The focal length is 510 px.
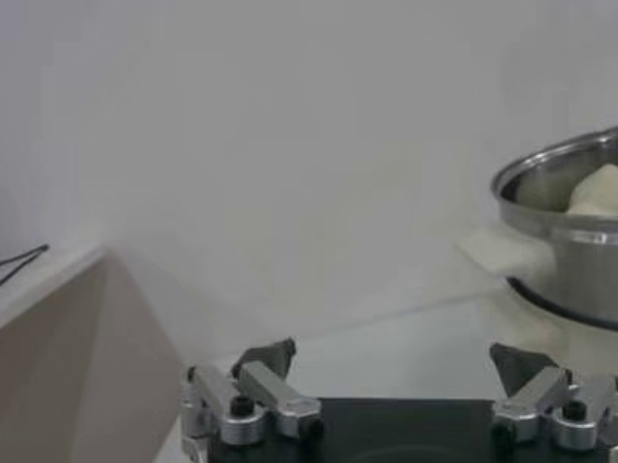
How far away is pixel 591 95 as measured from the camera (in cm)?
59.1

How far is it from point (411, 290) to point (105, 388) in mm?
493

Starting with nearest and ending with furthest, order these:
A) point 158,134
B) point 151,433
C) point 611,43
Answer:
1. point 611,43
2. point 158,134
3. point 151,433

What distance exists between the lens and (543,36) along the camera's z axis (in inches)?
22.74

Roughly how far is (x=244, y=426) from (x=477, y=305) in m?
0.565

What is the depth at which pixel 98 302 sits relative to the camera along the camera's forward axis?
0.771m

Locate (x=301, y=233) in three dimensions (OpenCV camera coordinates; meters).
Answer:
(-0.008, 0.003, 0.698)

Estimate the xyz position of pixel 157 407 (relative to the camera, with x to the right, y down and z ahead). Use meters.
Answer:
(-0.231, 0.271, 0.815)

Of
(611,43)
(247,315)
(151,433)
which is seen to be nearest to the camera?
(611,43)

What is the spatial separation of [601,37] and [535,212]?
0.391 meters

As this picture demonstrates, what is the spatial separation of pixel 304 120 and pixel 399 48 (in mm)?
149

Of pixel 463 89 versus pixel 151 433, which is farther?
pixel 151 433

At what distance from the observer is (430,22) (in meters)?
0.593

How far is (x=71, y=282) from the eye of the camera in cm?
76.4

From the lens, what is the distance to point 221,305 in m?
0.749

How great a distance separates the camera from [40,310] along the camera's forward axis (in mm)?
783

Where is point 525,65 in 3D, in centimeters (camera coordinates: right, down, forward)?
(26.7, -20.6, 59.1)

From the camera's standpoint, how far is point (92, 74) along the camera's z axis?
2.208 ft

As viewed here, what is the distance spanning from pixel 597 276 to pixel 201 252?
1.778 feet

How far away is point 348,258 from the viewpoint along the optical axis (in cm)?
70.0

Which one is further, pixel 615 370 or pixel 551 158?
pixel 551 158

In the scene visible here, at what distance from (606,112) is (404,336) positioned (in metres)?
0.387

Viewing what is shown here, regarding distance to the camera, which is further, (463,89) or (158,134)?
(158,134)
